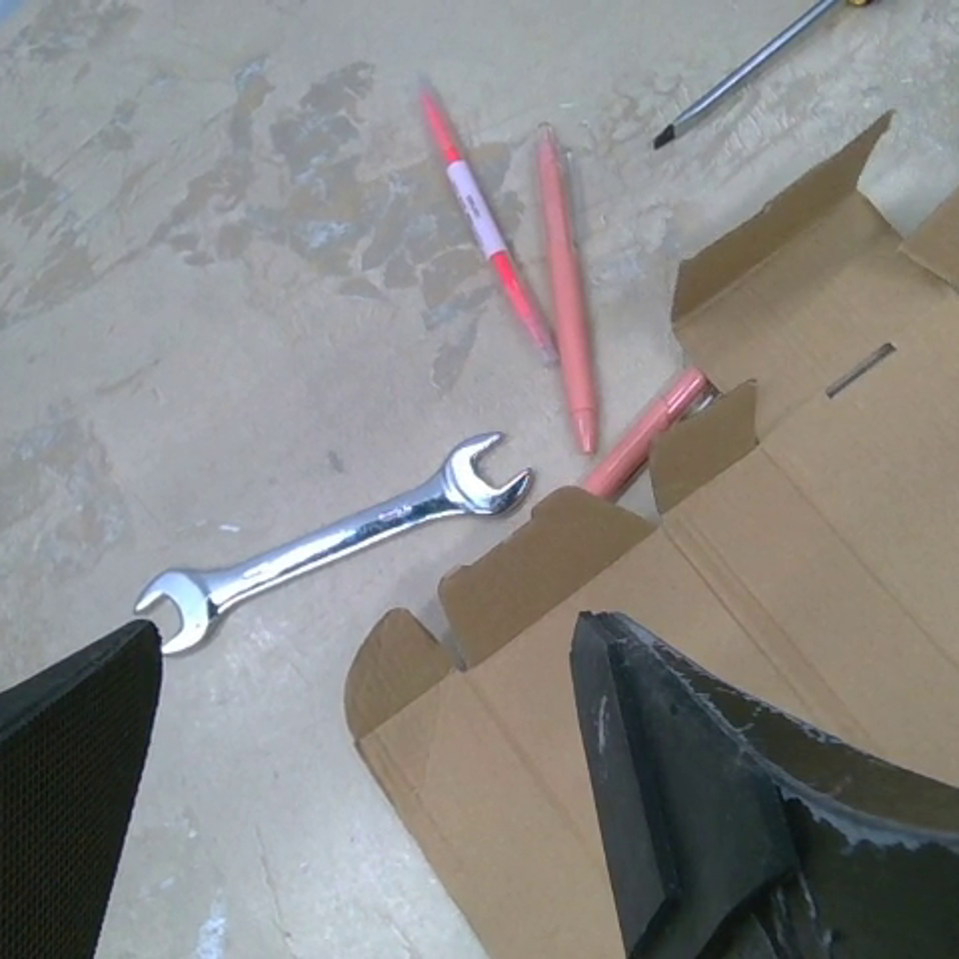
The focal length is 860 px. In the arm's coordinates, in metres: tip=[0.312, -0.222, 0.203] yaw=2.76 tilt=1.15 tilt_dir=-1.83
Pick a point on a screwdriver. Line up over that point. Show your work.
Screwdriver: pixel (732, 80)
Spot straight below the gripper: (528, 689)
Gap right in the picture ≈ 0.094 m
Gap up in the picture ≈ 0.241 m
Picture right, in the arm's axes = (cos(yaw), sin(yaw)) = (cos(2.76), sin(2.76)) = (-0.928, 0.372)
Picture up, in the arm's axes = (-sin(yaw), cos(yaw)) = (-0.372, -0.928)
Move = gap right · picture right + gap up · picture up = 0.094 · (-0.928, 0.372) + 0.241 · (-0.372, -0.928) = (-0.177, -0.189) m
Goal = tip + move = (0.312, -0.222) + (-0.177, -0.189) = (0.135, -0.411) m
Length of the move = √((-0.177)² + (-0.189)²) = 0.259 m
Lined up already (within 0.02 m)? 0.259 ≥ 0.02, so no
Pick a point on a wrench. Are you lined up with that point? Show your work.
Wrench: pixel (456, 494)
Spot straight below the gripper: (528, 689)
Gap right in the picture ≈ -0.026 m
Gap up in the picture ≈ 0.075 m
Picture right, in the arm's axes = (cos(yaw), sin(yaw)) = (cos(2.76), sin(2.76)) = (-0.928, 0.372)
Picture up, in the arm's axes = (-sin(yaw), cos(yaw)) = (-0.372, -0.928)
Move = gap right · picture right + gap up · picture up = -0.026 · (-0.928, 0.372) + 0.075 · (-0.372, -0.928) = (-0.004, -0.079) m
Goal = tip + move = (0.312, -0.222) + (-0.004, -0.079) = (0.308, -0.301) m
Length of the move = √((-0.004)² + (-0.079)²) = 0.079 m
Lined up (within 0.02 m)? 0.079 ≥ 0.02, so no
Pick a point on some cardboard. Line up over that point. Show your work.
Cardboard: pixel (944, 558)
Spot straight below the gripper: (528, 689)
Gap right in the picture ≈ 0.148 m
Gap up in the picture ≈ 0.043 m
Picture right, in the arm's axes = (cos(yaw), sin(yaw)) = (cos(2.76), sin(2.76)) = (-0.928, 0.372)
Picture up, in the arm's axes = (-sin(yaw), cos(yaw)) = (-0.372, -0.928)
Move = gap right · picture right + gap up · picture up = 0.148 · (-0.928, 0.372) + 0.043 · (-0.372, -0.928) = (-0.153, 0.015) m
Goal = tip + move = (0.312, -0.222) + (-0.153, 0.015) = (0.159, -0.207) m
Length of the move = √((-0.153)² + 0.015²) = 0.154 m
Lined up already (within 0.02 m)? 0.154 ≥ 0.02, so no
